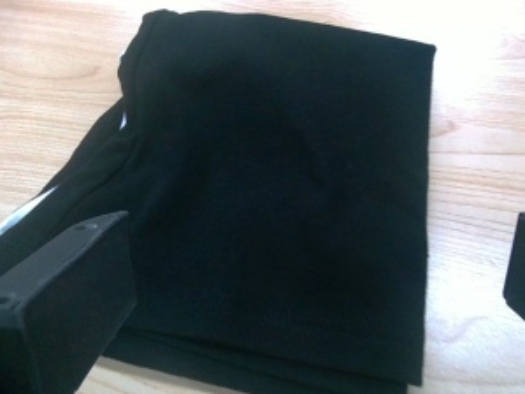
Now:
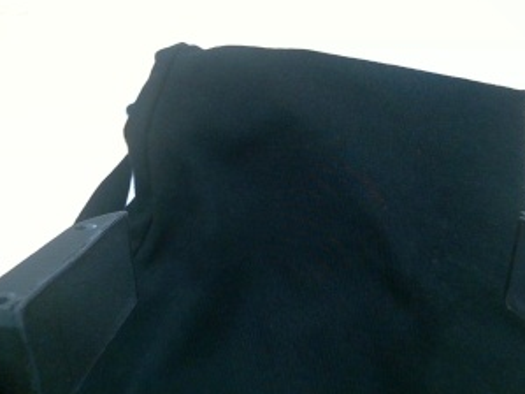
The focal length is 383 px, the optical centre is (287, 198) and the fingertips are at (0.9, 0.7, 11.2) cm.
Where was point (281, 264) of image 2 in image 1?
[234, 166]
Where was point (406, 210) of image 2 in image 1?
[329, 127]
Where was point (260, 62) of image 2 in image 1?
[223, 23]
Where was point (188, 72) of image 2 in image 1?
[167, 30]
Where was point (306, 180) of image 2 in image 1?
[254, 105]
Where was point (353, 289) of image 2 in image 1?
[287, 182]
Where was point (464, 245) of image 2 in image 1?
[371, 153]
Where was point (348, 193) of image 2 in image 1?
[285, 114]
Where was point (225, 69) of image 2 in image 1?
[195, 28]
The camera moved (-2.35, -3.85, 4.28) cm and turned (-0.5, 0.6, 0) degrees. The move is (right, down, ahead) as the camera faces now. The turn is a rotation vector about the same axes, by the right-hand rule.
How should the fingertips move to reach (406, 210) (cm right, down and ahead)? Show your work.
In image 1: (329, 127)
Lens distortion: small
With the camera's turn undone = (329, 127) rotated by (0.5, -0.6, 0) degrees = (325, 124)
Disparity in y = 124 - 210 = -86 px
Pixels from centre = 124 - 198 = -74 px
Depth = (focal length * move down - pixels from centre * move ahead) / disparity = (383 * (-3.85) - (-74) * 4.28) / (-86) = (-1474.55 - (-316.72)) / (-86) = -1157.83 / (-86) = 13.5 cm
Right of the camera = (x - centre x) * depth / focal length = (406 - 287) * 13.5 / 383 = 4.2 cm
Down from the camera = (y - centre y) * depth / focal length = (210 - 198) * 13.5 / 383 = 0.4 cm
From the fingertips = (right, down, depth) - fingertips = (4.2, 0.4, 13.5) - (0.9, 0.7, 11.2) = (3.3, -0.3, 2.3) cm
Would closing now pinch that exact spot? no
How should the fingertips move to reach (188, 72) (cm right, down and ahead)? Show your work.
In image 1: (167, 30)
Lens distortion: small
With the camera's turn undone = (167, 30) rotated by (0.5, -0.6, 0) degrees = (162, 25)
Disparity in y = 25 - 72 = -47 px
Pixels from centre = 25 - 198 = -173 px
Depth = (focal length * move down - pixels from centre * move ahead) / disparity = (383 * (-3.85) - (-173) * 4.28) / (-47) = (-1474.55 - (-740.44)) / (-47) = -734.11 / (-47) = 15.6 cm
Right of the camera = (x - centre x) * depth / focal length = (188 - 287) * 15.6 / 383 = -4.0 cm
Down from the camera = (y - centre y) * depth / focal length = (72 - 198) * 15.6 / 383 = -5.1 cm
From the fingertips = (right, down, depth) - fingertips = (-4.0, -5.1, 15.6) - (0.9, 0.7, 11.2) = (-4.9, -5.8, 4.4) cm
Would closing now pinch that exact spot? no
